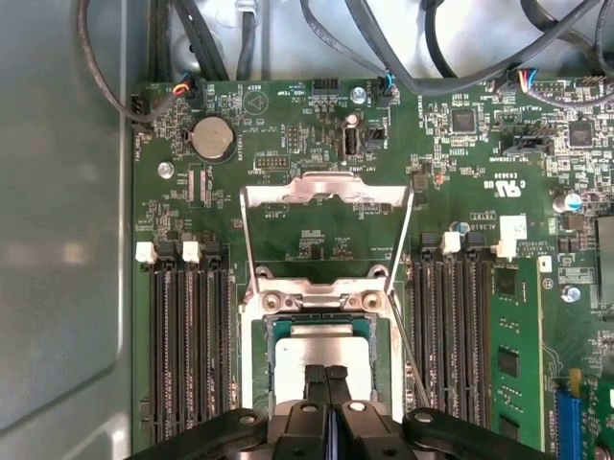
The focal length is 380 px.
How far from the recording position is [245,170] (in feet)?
0.607

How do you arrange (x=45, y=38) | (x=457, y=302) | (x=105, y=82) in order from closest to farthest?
(x=45, y=38) < (x=105, y=82) < (x=457, y=302)

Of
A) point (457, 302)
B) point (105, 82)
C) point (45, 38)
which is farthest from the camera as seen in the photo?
point (457, 302)

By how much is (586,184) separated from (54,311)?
0.237m

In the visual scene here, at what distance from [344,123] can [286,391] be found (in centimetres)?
12.6

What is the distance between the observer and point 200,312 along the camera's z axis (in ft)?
0.583

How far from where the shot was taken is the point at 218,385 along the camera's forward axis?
0.178m

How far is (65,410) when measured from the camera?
0.441ft

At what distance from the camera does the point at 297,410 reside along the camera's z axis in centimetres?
11.0

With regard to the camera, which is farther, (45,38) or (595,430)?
(595,430)

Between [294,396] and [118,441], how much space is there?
85 millimetres

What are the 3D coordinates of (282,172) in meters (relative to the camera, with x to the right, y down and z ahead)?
(-0.011, -0.030, 0.184)

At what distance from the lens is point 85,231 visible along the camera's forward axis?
0.150 m

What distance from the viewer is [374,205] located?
7.04 inches

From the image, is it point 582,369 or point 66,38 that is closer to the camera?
point 66,38

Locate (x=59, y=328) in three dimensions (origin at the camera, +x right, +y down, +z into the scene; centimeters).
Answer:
(-8.6, 3.3, 13.2)

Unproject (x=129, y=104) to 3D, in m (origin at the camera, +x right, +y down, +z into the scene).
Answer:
(-0.084, -0.062, 0.182)

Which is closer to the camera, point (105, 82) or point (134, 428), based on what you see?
point (105, 82)

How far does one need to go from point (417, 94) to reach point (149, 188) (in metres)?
0.134

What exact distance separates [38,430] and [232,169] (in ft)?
0.410

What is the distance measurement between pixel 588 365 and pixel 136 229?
0.227m

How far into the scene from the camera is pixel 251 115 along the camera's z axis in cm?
18.6

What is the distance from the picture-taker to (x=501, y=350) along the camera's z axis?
0.167 m
